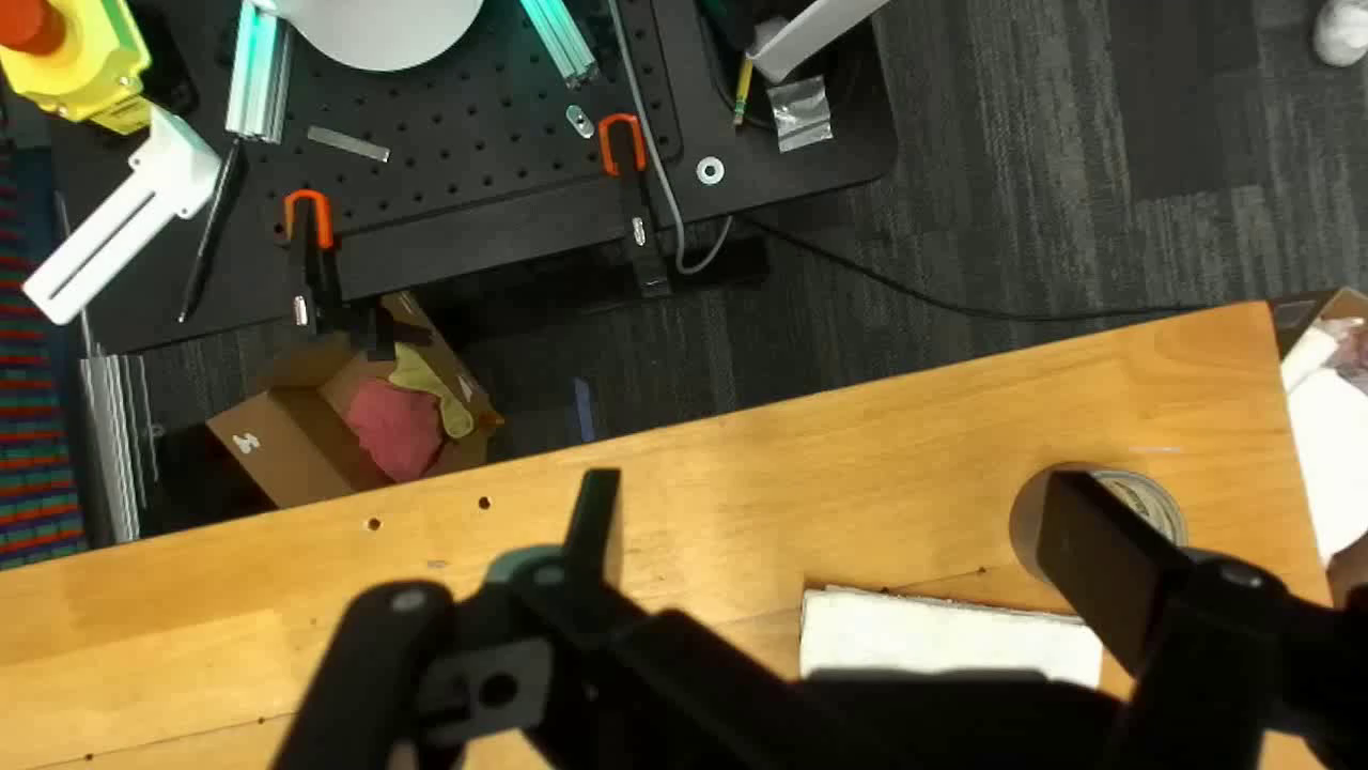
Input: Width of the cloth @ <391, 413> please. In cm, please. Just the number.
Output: 13.6
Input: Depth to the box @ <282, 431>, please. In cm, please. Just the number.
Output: 98.6
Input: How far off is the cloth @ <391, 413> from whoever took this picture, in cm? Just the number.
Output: 109.0
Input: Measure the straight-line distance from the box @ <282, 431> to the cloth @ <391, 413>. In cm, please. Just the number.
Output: 14.4
